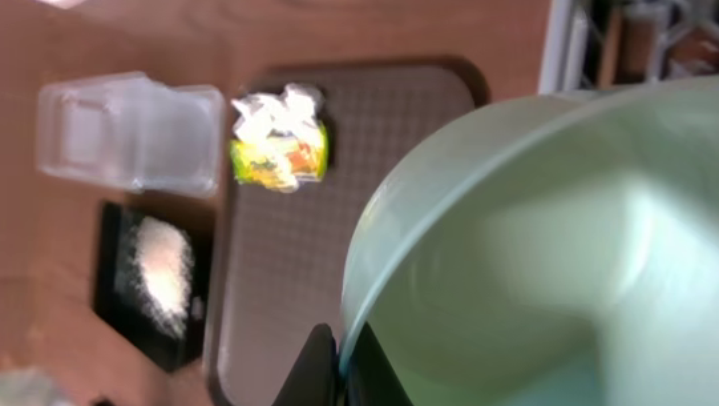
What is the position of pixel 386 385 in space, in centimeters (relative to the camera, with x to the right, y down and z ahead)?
(0.4, 2.9, 6.9)

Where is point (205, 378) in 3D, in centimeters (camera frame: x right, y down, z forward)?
(-19.4, 22.0, 52.8)

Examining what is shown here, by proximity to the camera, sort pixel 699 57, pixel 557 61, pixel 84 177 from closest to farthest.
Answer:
pixel 557 61 → pixel 699 57 → pixel 84 177

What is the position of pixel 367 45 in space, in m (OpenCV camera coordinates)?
(0.007, -0.150, 0.411)

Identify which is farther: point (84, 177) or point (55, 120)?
point (55, 120)

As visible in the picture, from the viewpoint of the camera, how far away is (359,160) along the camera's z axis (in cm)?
41.3

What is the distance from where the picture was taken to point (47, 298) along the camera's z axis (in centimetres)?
88.6

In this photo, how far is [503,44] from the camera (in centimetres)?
33.7

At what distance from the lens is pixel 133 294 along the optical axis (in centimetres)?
65.8

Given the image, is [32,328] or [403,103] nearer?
[403,103]

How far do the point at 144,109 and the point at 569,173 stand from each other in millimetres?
472

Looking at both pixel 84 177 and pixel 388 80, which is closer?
pixel 388 80

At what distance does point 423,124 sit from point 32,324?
104.1 centimetres

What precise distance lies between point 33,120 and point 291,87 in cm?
78.9

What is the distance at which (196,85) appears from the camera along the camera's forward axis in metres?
0.578

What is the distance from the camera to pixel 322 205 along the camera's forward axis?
0.438 m

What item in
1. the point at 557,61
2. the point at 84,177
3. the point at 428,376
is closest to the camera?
the point at 428,376

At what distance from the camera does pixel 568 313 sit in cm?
15.2

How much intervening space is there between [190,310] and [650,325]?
500 millimetres

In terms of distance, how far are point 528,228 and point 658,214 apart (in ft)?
0.127

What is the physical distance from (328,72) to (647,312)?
1.171ft

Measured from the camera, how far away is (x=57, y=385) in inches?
33.25

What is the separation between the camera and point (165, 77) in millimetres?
626
